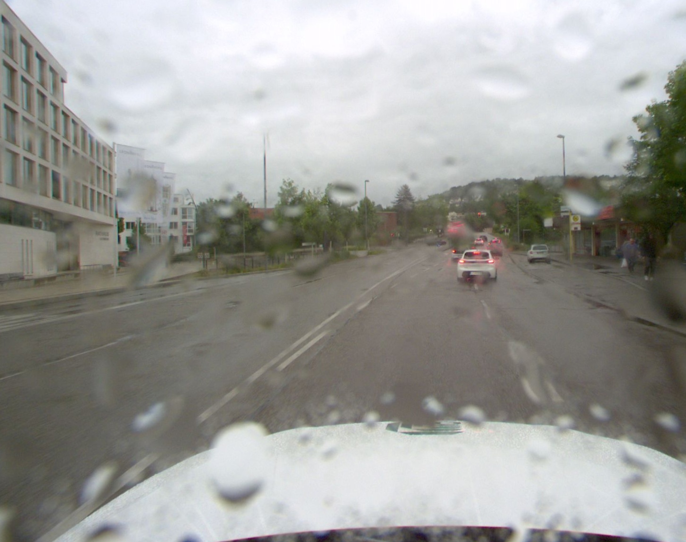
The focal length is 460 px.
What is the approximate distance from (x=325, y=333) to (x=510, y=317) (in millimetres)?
4046

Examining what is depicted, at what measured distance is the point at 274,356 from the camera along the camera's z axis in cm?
681

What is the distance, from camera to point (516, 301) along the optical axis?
40.5ft

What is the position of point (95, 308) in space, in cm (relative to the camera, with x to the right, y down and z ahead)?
(-633, 93, 1343)

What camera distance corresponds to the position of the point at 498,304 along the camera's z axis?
11752 mm

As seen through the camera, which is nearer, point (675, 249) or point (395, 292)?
point (395, 292)

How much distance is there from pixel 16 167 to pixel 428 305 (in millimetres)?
40809

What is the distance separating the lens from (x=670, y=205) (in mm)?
22668

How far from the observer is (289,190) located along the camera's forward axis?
34.8 metres

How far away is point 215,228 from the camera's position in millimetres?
81546

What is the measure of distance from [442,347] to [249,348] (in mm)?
3002

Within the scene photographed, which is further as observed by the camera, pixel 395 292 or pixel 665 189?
pixel 665 189

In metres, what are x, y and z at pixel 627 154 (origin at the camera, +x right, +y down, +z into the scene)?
(17.49, -7.03, 25.39)

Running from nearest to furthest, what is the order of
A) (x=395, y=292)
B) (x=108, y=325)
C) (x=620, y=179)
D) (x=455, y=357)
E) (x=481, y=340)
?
(x=455, y=357) → (x=481, y=340) → (x=108, y=325) → (x=395, y=292) → (x=620, y=179)

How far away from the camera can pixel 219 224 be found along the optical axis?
82.6 meters

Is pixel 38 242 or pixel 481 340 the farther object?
pixel 38 242

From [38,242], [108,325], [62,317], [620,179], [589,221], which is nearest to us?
[108,325]

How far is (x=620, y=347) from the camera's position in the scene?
6499mm

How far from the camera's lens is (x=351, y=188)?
5015cm

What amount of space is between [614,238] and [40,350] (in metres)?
39.6

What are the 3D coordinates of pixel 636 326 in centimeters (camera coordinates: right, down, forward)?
(577, 109, 824)

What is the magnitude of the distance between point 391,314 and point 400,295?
405cm

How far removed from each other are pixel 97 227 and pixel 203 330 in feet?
222
